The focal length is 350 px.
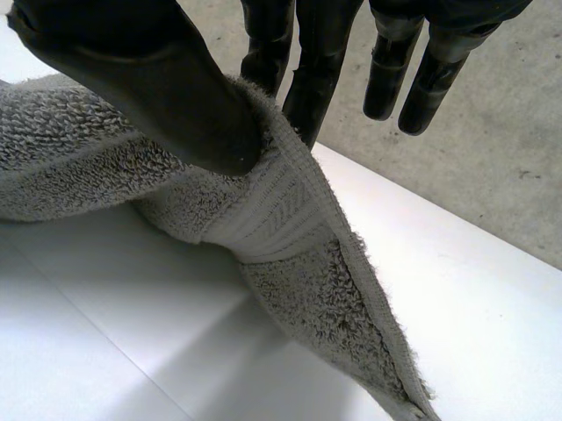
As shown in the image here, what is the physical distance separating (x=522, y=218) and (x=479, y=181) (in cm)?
8.5

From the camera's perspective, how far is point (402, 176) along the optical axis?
619 millimetres

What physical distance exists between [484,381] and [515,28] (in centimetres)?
47.2

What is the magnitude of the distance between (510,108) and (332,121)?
0.28m

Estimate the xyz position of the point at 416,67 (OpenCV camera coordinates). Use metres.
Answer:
(0.227, -0.230, 0.562)

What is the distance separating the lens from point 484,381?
33.9cm

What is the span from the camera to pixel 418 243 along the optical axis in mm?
481

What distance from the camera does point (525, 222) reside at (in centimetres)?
54.2

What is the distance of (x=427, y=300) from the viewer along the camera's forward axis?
1.317 feet

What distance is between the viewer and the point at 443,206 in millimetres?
598

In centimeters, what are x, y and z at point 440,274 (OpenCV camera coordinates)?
(20.9, 8.6, 44.3)

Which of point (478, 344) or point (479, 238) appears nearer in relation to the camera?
point (478, 344)

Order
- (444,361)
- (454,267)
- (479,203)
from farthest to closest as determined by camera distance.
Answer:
(479,203) > (454,267) > (444,361)

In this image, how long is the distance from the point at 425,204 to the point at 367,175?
107 millimetres

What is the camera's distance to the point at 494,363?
1.178 feet

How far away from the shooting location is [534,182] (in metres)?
0.52

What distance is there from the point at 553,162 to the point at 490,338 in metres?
0.30

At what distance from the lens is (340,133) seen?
65.5 centimetres

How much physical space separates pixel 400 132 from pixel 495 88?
0.15 meters

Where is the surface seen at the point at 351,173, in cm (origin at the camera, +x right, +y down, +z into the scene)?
(12.6, -5.9, 59.0)

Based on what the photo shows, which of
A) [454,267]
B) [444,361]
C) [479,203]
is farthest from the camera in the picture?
[479,203]

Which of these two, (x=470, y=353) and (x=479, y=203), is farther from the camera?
(x=479, y=203)

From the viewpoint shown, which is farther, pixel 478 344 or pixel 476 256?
pixel 476 256
